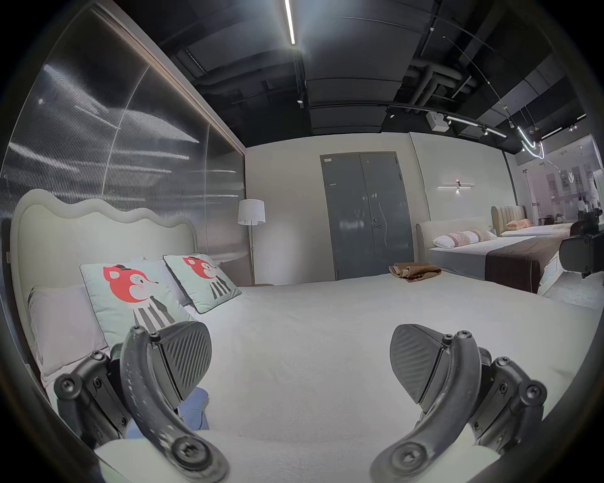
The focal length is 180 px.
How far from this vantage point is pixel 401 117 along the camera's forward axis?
9.111 ft

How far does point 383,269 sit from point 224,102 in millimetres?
4272

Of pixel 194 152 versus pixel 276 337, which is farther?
pixel 194 152

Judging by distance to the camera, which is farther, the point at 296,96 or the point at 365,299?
the point at 296,96

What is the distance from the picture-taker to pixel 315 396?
25.9cm

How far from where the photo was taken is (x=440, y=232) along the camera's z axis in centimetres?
245.0

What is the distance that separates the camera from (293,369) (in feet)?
1.18

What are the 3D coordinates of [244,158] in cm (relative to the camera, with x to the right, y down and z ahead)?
(-110.0, -156.6, 304.7)

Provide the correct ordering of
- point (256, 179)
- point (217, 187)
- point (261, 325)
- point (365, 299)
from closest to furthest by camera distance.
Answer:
1. point (261, 325)
2. point (365, 299)
3. point (217, 187)
4. point (256, 179)

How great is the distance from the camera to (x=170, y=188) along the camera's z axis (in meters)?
1.22

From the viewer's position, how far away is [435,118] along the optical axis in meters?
2.50

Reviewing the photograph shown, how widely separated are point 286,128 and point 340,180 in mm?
1450

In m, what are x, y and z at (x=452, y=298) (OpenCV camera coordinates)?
(0.621, 0.239, 0.544)

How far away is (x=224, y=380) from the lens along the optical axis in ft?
1.02

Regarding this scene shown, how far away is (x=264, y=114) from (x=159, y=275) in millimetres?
3628

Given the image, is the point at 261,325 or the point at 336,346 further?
the point at 261,325

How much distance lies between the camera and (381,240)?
2804 millimetres

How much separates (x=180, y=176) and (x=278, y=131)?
229.8cm

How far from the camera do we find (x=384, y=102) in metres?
1.96

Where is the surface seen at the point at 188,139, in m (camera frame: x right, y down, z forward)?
(-1.202, -1.068, 1.439)

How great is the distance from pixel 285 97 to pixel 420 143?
2.80 m

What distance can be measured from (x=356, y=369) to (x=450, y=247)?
270.8cm

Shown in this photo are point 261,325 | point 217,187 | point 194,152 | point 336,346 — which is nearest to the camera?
point 336,346
